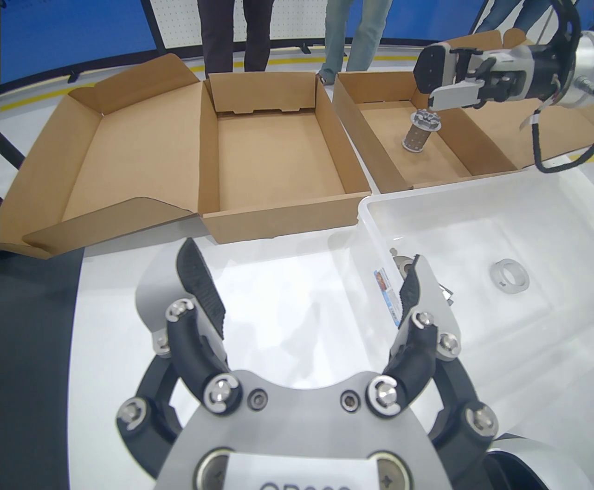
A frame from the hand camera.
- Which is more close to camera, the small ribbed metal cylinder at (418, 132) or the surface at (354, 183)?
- The surface at (354, 183) is closer to the camera.
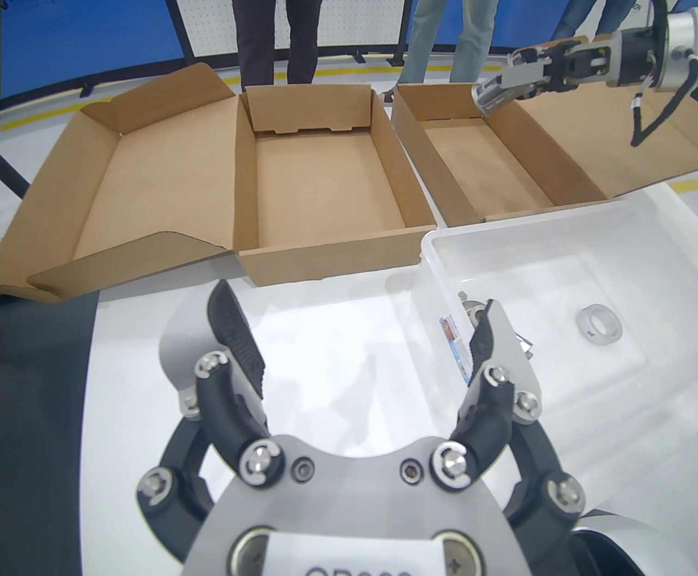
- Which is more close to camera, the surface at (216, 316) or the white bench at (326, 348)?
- The surface at (216, 316) is closer to the camera.
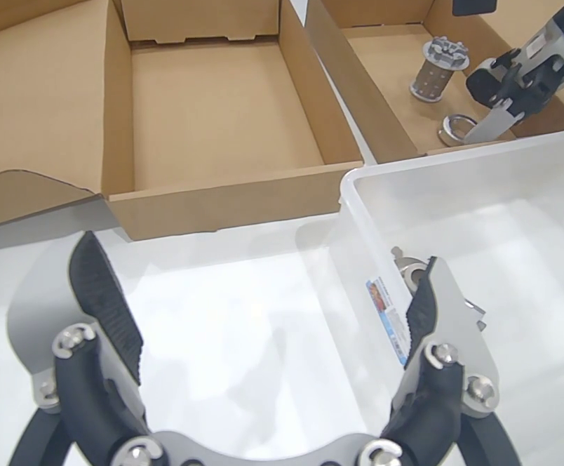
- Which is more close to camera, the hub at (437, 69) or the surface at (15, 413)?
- The surface at (15, 413) is closer to the camera.
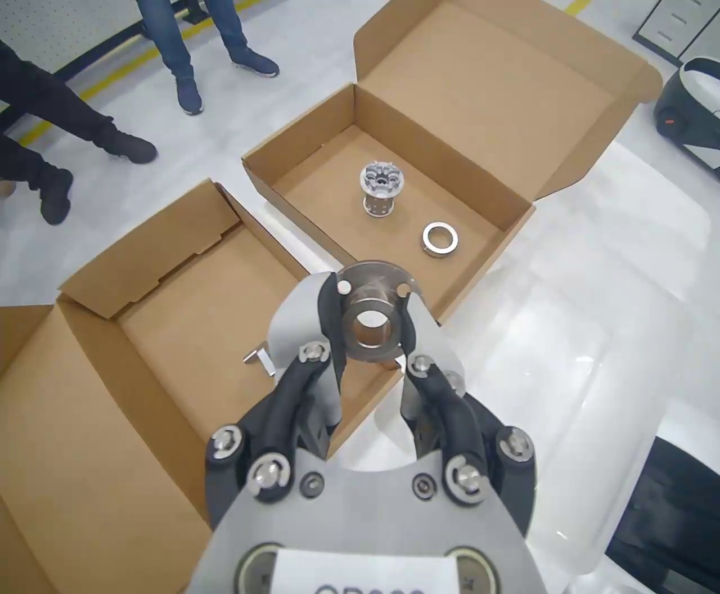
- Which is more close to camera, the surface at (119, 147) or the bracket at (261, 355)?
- The bracket at (261, 355) is closer to the camera.
